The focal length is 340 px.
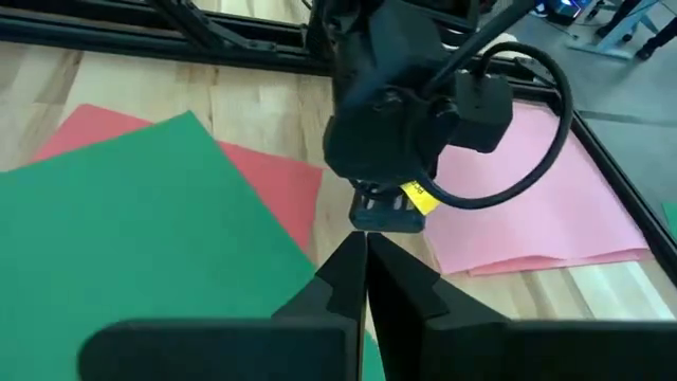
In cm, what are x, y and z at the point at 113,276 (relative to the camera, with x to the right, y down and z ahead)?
(-16.2, 6.2, 24.7)

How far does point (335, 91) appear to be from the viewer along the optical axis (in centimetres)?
18.1

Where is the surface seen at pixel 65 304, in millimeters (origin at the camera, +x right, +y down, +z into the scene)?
(-184, 76, 230)

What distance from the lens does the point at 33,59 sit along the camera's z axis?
12.95 inches

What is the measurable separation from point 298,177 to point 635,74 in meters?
3.189

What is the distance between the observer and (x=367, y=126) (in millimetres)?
169

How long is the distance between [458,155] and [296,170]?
201 millimetres

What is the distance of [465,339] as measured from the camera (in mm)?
44

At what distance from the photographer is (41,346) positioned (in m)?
0.214

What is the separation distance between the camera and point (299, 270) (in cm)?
28.6

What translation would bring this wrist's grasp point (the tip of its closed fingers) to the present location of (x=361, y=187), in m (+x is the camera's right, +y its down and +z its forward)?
(0.007, -0.021, 0.158)

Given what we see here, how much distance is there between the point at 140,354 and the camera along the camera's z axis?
34 mm

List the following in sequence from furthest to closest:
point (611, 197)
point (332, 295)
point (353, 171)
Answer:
point (611, 197)
point (353, 171)
point (332, 295)

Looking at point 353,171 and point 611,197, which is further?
point 611,197

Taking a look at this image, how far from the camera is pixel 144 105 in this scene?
33.6 centimetres

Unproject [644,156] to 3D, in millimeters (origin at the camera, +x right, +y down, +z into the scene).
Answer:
(1703, -197, 1887)

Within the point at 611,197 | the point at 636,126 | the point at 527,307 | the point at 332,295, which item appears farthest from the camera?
the point at 636,126

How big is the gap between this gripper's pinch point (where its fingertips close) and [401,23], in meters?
0.116

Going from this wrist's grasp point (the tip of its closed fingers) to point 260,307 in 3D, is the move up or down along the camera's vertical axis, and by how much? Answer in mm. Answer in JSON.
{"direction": "down", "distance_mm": 70}

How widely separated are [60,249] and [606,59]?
3.294 metres

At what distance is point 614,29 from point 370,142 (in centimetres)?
329.6

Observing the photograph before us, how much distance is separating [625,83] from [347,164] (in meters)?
3.033

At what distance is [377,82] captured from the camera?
0.159m

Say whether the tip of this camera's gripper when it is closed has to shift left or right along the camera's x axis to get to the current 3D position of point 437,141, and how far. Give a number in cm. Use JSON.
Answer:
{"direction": "right", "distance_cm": 4.1}

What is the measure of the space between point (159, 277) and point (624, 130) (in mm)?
2546
